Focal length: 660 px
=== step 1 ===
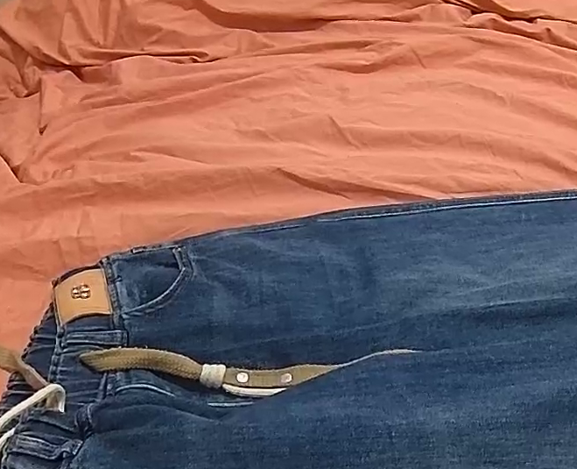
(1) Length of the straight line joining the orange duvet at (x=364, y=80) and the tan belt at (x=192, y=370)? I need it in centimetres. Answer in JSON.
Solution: {"value_cm": 57.2}
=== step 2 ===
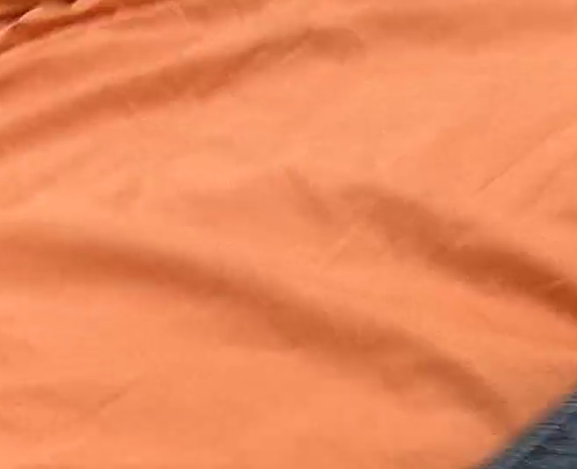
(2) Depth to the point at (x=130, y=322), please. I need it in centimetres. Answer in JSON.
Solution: {"value_cm": 23.9}
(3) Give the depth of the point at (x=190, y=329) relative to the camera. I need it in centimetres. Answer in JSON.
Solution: {"value_cm": 22.8}
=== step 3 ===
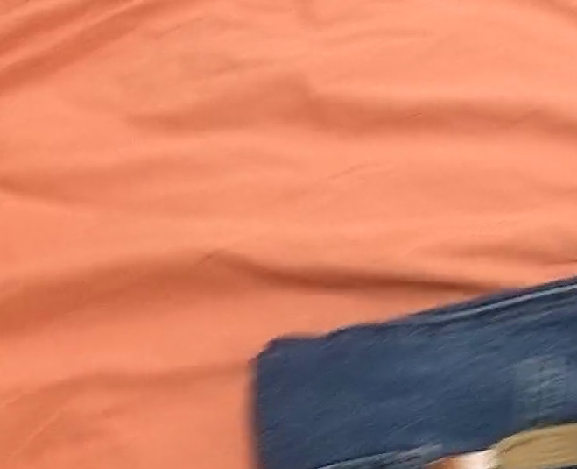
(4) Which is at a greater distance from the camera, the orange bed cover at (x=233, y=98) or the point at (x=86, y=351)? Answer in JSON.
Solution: {"value": "orange bed cover at (x=233, y=98)"}
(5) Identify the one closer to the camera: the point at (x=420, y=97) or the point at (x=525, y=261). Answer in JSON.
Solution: {"value": "point at (x=525, y=261)"}
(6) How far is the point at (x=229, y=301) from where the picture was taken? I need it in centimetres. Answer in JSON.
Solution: {"value_cm": 31.4}
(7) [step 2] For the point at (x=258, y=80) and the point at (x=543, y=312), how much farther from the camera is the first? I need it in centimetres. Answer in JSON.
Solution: {"value_cm": 16.5}
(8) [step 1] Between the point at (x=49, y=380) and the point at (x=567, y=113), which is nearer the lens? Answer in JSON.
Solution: {"value": "point at (x=49, y=380)"}
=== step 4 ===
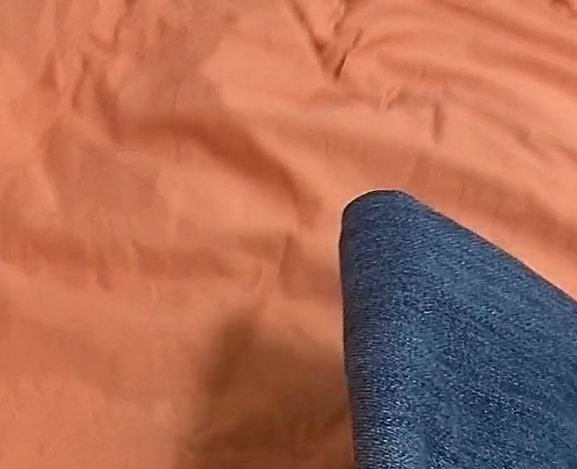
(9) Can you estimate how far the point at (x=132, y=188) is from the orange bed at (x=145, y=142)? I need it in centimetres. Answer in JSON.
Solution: {"value_cm": 4.1}
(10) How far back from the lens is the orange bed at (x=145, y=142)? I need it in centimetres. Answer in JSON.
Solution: {"value_cm": 34.5}
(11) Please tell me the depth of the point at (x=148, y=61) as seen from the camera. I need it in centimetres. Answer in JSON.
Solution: {"value_cm": 39.7}
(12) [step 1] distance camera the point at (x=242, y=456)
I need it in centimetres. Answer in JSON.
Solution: {"value_cm": 35.5}
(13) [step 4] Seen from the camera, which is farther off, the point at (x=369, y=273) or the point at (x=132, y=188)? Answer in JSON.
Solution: {"value": "point at (x=132, y=188)"}
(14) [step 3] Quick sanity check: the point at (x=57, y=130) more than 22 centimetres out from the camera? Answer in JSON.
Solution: {"value": true}
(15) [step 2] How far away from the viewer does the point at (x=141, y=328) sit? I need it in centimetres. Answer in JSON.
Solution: {"value_cm": 23.6}
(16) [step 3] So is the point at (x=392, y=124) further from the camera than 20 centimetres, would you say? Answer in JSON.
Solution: {"value": true}
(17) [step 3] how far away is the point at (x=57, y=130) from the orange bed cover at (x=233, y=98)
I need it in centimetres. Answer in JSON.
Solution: {"value_cm": 12.1}
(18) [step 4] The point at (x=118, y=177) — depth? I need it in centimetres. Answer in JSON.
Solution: {"value_cm": 31.9}
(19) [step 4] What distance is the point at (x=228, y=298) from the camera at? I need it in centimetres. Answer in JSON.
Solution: {"value_cm": 28.0}
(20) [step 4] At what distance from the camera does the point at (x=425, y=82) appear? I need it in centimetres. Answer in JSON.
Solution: {"value_cm": 47.2}
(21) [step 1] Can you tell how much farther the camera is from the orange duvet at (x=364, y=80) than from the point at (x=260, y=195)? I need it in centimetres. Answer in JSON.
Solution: {"value_cm": 24.1}
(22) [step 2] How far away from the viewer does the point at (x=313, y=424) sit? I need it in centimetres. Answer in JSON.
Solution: {"value_cm": 18.0}
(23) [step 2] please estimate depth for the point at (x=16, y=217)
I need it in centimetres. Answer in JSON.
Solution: {"value_cm": 32.6}
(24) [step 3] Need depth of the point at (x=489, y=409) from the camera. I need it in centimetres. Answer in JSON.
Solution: {"value_cm": 24.5}
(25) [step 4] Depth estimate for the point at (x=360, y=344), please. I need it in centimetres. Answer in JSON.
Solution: {"value_cm": 16.7}
